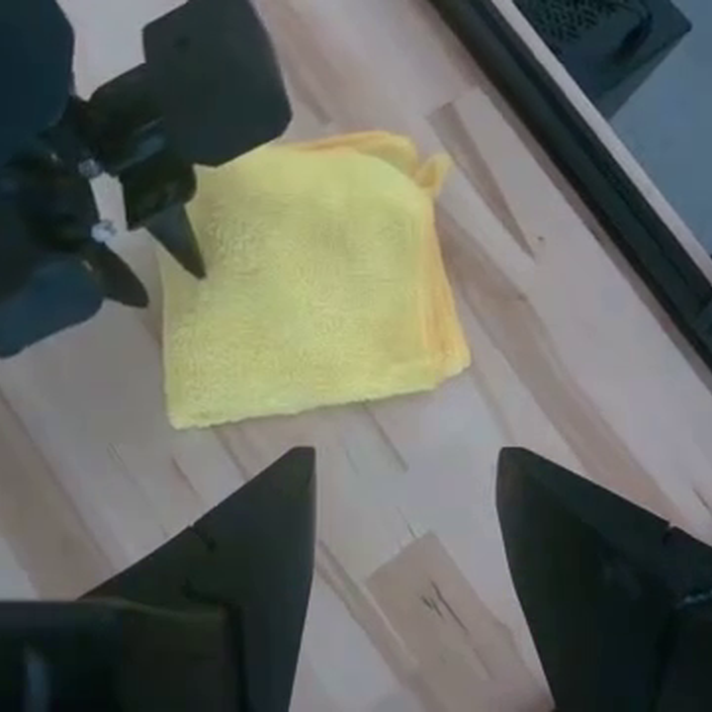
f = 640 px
tool tip to the yellow towel near (315, 325), distance please
Tell me briefly.
Answer:
Right now, the yellow towel near (315, 325) is 0.217 m from the gripper tips.
